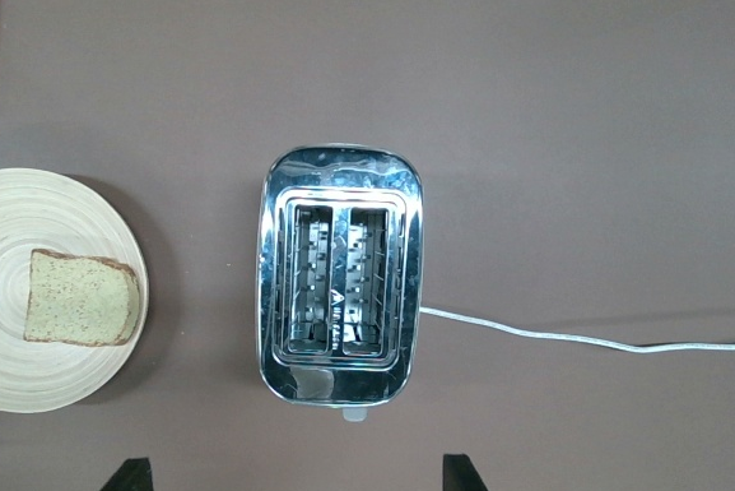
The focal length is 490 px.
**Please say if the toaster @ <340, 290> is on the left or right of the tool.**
right

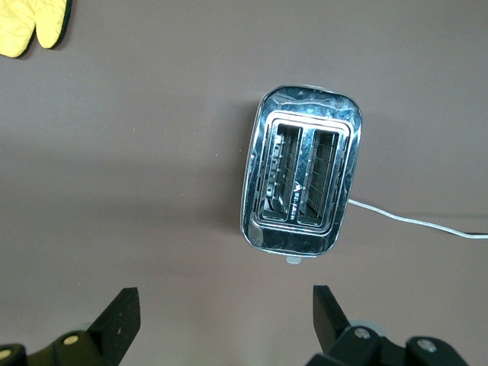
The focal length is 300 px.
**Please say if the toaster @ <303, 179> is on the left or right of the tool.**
right

